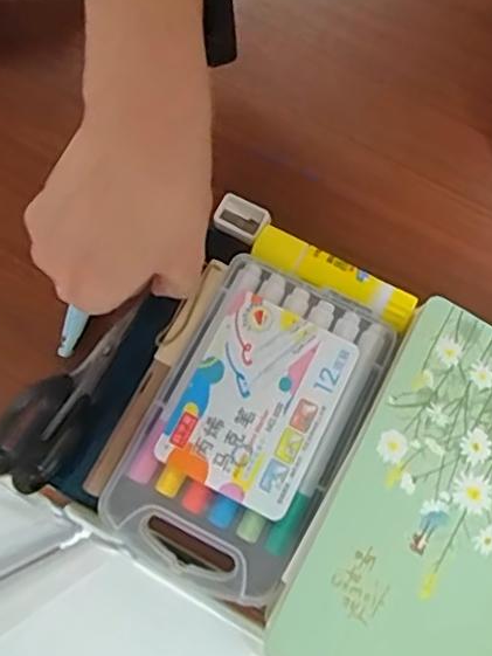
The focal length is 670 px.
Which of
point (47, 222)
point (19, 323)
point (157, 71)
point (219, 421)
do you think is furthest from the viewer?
point (19, 323)

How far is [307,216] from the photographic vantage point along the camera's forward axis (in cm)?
40.1

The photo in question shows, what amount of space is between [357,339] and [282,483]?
8.5cm

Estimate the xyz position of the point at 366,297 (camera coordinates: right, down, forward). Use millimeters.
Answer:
(68, -17, 377)

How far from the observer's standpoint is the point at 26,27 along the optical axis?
0.453m

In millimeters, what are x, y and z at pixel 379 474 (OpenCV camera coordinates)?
(66, 70, 340)

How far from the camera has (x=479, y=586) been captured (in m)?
0.347

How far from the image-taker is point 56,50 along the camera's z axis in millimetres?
450

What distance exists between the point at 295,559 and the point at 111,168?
0.665ft

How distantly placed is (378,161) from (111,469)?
23.1 centimetres

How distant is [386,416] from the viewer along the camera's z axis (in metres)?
0.342

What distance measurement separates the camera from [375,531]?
0.339m

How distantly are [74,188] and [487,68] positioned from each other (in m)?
0.272

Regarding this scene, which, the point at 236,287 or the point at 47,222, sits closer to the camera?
the point at 47,222

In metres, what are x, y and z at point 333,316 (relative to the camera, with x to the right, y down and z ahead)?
(0.050, -0.007, 0.379)

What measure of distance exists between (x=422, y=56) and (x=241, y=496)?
287 mm

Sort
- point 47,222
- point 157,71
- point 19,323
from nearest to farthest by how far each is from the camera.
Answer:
1. point 157,71
2. point 47,222
3. point 19,323

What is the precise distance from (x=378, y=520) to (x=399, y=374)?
7.0cm

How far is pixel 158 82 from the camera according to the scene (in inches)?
11.01

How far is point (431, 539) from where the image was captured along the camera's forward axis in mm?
343

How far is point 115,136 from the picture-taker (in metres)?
0.291

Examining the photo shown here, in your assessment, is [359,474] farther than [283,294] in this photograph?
No

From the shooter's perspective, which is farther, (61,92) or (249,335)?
(61,92)
